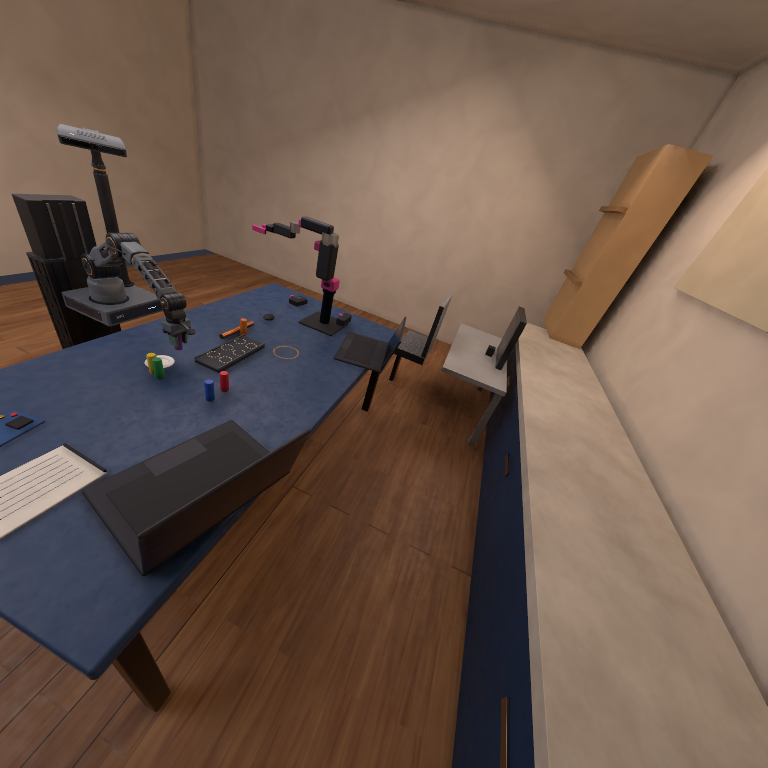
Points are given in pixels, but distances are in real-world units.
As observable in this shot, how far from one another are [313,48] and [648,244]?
151.28 inches

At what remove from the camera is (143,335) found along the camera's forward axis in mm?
1523

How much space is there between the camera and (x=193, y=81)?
150.29 inches

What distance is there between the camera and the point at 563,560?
42.06 inches

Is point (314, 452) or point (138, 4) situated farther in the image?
point (138, 4)

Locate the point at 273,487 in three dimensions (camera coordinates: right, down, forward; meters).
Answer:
(-0.670, 0.628, 1.879)

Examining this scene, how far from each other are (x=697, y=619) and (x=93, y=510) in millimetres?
1880

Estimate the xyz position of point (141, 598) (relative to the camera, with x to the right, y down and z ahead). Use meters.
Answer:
(-0.568, 0.502, 0.726)

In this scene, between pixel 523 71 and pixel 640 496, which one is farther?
pixel 523 71

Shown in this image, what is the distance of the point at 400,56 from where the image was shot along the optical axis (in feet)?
10.097

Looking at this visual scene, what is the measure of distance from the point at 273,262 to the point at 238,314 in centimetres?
311.7

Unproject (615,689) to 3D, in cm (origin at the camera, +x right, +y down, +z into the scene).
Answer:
(59.7, 78.8, 79.9)

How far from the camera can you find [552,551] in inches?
42.77

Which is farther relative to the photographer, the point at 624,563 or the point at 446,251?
the point at 446,251

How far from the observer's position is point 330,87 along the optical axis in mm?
3387

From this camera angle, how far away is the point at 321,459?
2.140 metres

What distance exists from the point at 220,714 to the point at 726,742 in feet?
4.934

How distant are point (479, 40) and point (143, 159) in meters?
3.831

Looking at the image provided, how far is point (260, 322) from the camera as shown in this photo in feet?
6.290

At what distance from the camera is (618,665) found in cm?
84.6

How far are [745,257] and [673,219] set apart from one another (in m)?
1.227

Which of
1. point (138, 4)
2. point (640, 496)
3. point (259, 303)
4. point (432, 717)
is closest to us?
point (432, 717)

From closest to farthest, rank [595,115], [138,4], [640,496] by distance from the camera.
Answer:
1. [640,496]
2. [595,115]
3. [138,4]
